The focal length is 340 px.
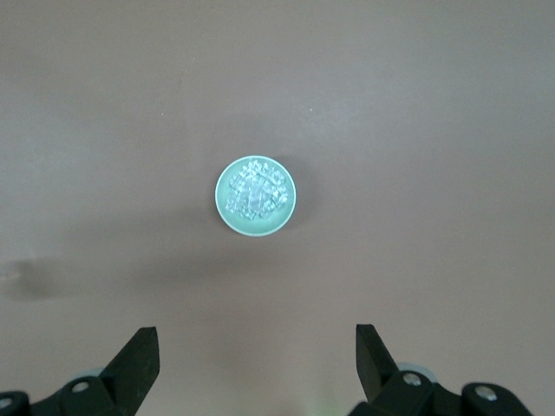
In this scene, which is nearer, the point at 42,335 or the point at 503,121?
the point at 503,121

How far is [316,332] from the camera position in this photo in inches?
25.73

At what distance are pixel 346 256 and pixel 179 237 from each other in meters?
0.31

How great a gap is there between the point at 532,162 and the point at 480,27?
0.25 m

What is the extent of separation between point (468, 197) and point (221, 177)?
446mm

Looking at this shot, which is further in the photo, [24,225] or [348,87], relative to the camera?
[24,225]

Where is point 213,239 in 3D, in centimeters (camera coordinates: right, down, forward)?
(-12.2, 5.6, 62.4)

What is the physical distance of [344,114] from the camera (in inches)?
23.11

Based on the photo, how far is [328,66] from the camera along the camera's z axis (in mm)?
575

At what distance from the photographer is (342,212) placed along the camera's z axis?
0.61 m

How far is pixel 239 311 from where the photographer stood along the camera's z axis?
2.121ft

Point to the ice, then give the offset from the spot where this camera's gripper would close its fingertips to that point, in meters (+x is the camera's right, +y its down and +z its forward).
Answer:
(255, 191), offset (-0.031, -0.090, 0.421)

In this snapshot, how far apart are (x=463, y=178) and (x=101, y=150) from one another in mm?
656

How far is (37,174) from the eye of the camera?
0.60 meters

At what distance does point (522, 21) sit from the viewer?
562mm

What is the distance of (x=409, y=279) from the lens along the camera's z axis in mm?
635

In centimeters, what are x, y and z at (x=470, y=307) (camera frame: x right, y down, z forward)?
(37.0, 19.0, 64.5)
